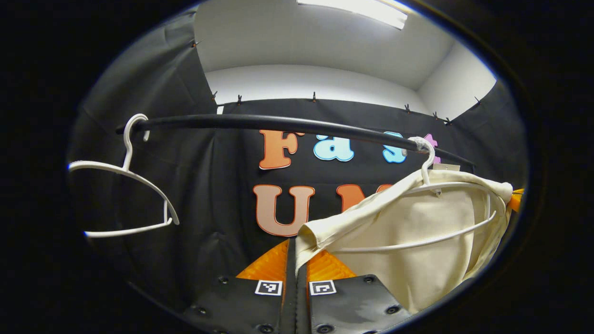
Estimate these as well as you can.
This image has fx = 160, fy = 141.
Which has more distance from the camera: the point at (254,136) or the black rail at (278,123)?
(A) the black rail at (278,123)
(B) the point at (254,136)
B

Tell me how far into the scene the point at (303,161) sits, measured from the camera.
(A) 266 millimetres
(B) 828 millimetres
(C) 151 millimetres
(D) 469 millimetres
B

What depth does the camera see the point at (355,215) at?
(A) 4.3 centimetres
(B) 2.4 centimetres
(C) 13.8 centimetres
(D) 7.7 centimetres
C

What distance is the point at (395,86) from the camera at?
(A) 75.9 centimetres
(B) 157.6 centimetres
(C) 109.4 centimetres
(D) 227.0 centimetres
B

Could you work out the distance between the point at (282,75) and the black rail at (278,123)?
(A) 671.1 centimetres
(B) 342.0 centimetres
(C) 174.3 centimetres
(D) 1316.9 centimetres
C

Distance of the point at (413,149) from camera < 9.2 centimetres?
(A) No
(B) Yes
A

